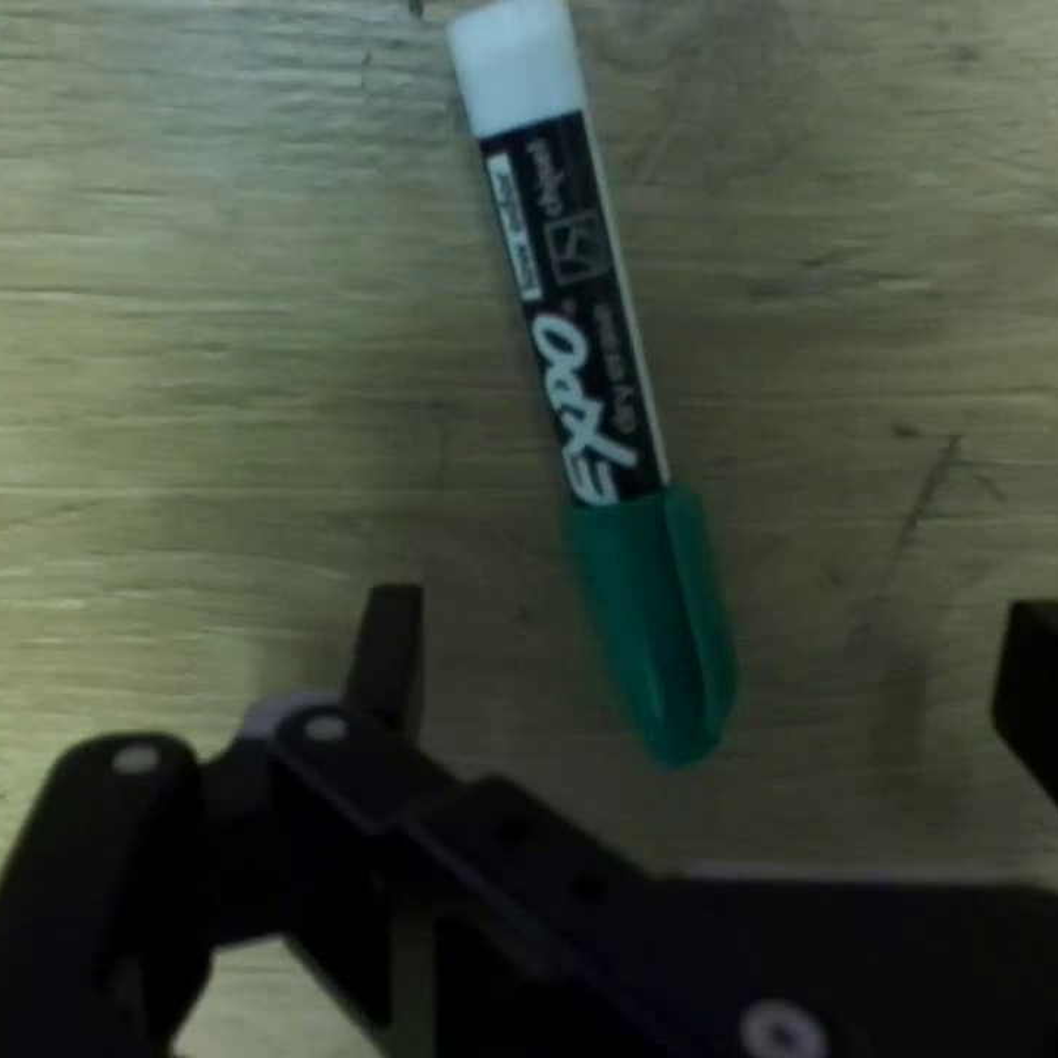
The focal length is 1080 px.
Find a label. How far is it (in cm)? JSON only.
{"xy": [541, 163], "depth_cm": 16.6}
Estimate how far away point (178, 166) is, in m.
0.17
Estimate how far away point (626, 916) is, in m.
0.08
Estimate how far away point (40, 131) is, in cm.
17.3
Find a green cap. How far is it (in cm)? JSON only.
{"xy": [638, 538], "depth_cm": 18.4}
